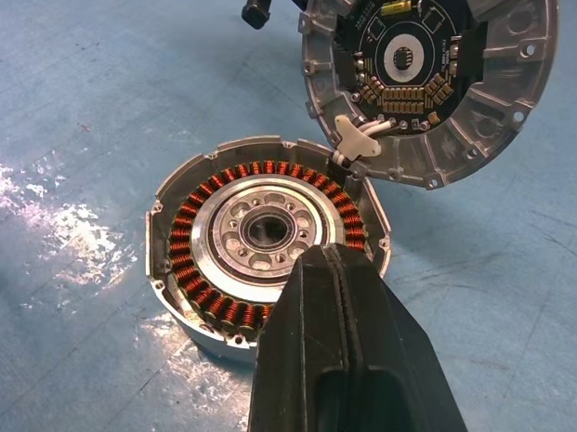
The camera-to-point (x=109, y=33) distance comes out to 27.2 cm.
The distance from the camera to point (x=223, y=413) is 13.5 cm.
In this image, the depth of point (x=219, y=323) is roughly 12.7 cm.
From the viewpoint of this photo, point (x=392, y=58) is 13.2 cm away.
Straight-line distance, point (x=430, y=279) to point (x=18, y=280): 18.5 cm.
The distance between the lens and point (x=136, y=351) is 14.6 cm.
